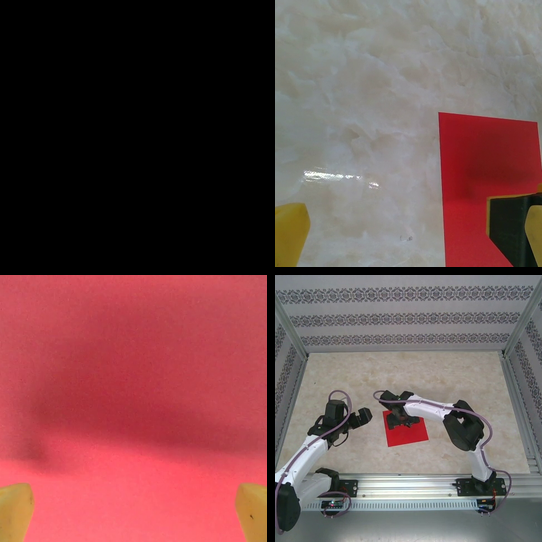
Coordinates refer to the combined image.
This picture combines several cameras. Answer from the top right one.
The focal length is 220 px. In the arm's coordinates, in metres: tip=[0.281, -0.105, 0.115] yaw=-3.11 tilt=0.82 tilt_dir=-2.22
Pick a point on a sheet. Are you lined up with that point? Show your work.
Sheet: pixel (486, 161)
Spot straight below the gripper: (347, 192)
Offset right in the image ≈ 0.166 m
Offset up in the image ≈ 0.028 m
Image right, in the arm's axes = (cos(yaw), sin(yaw)) = (cos(-3.11), sin(-3.11)) = (-1.000, -0.032)
Image up, in the arm's axes = (-sin(yaw), cos(yaw)) = (0.032, -1.000)
Move = offset right × image right + offset up × image up = 0.166 × (-1.000, -0.032) + 0.028 × (0.032, -1.000) = (-0.165, -0.033) m
New position = tip + move = (0.281, -0.105) + (-0.165, -0.033) = (0.116, -0.138) m
Distance to move = √((-0.165)² + (-0.033)²) = 0.168 m
Lined up (within 0.02 m)? 0.168 ≥ 0.02, so no
